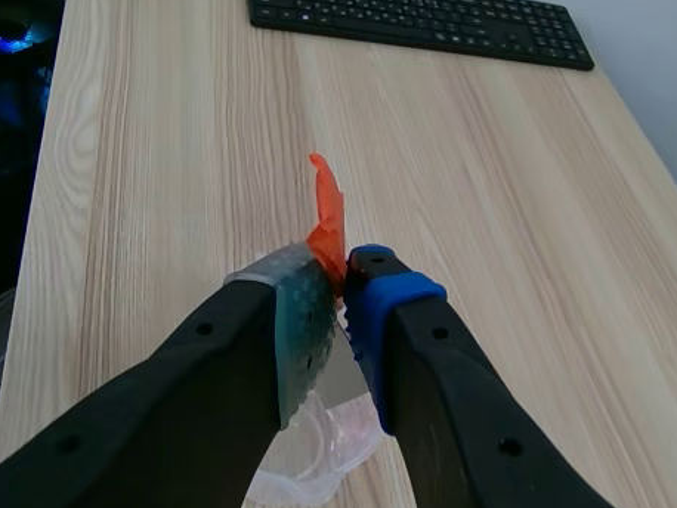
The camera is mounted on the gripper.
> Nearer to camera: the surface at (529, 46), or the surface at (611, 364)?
The surface at (611, 364).
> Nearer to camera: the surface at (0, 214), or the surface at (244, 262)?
The surface at (244, 262).
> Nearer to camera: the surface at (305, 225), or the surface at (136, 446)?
The surface at (136, 446).
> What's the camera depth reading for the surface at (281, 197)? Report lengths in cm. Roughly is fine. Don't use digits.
Forty-five centimetres.
